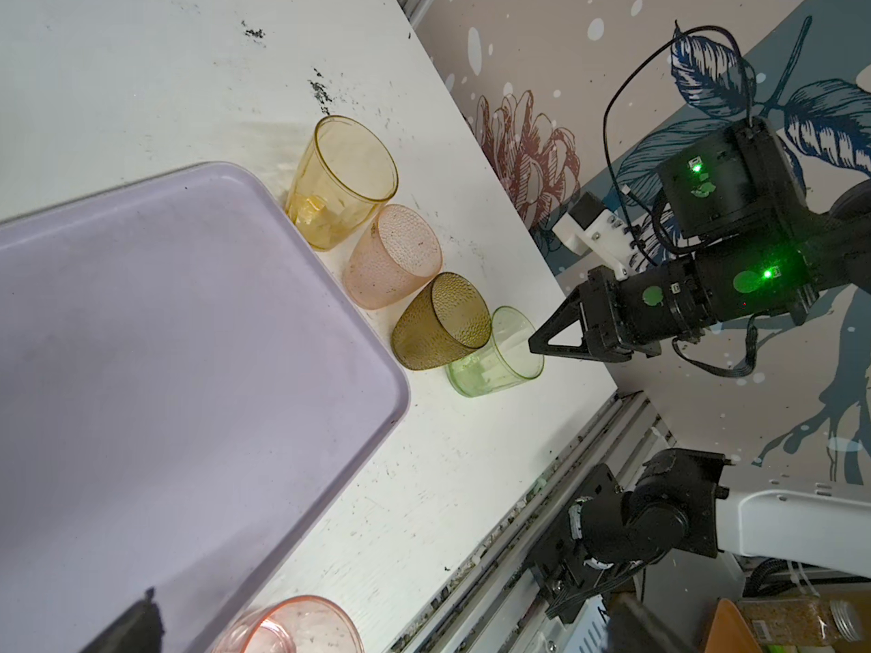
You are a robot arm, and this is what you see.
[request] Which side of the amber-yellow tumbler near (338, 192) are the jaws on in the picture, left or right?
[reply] right
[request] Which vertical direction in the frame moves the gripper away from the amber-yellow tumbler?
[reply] down
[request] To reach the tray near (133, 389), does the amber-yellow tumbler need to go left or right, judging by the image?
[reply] left
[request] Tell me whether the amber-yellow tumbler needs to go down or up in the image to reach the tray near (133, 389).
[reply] down
